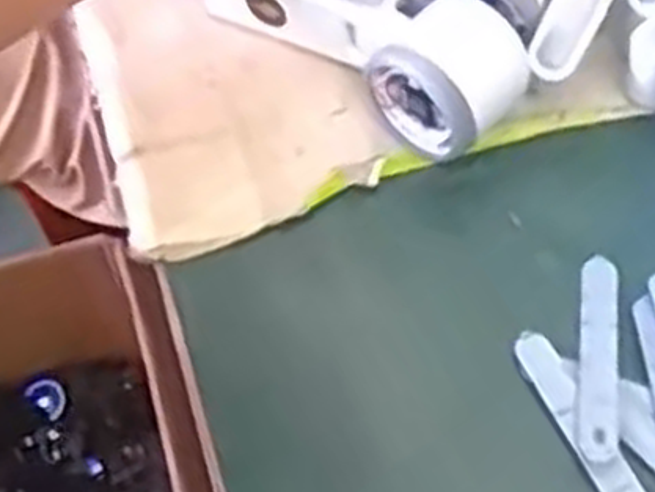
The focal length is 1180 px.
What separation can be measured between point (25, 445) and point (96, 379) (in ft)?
0.326

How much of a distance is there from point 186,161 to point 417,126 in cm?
10.4

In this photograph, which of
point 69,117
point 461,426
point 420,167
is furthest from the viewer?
point 69,117

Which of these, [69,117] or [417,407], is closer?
[417,407]

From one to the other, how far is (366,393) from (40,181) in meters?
0.397

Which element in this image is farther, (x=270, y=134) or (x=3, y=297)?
(x=3, y=297)

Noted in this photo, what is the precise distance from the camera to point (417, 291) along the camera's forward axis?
1.651 ft

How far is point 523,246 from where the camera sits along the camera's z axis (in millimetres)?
509

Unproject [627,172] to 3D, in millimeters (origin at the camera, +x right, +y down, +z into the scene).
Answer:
(136, -33, 526)

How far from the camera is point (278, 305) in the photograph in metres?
0.504

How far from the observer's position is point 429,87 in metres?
0.506

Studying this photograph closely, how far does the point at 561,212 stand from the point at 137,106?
198 millimetres

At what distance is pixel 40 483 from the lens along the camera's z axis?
3.512ft

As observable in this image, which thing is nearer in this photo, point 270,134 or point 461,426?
point 461,426

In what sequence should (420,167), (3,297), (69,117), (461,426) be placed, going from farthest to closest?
(3,297), (69,117), (420,167), (461,426)

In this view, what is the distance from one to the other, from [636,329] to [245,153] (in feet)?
0.609

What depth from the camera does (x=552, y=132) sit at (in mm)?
538

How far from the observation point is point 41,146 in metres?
0.782

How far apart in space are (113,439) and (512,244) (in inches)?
25.50

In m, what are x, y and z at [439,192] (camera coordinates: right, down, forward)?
(0.050, -0.024, 0.525)

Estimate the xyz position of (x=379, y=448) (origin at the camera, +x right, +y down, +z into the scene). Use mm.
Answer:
(21, 79, 472)

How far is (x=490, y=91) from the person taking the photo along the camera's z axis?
519 millimetres

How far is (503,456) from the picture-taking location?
465mm
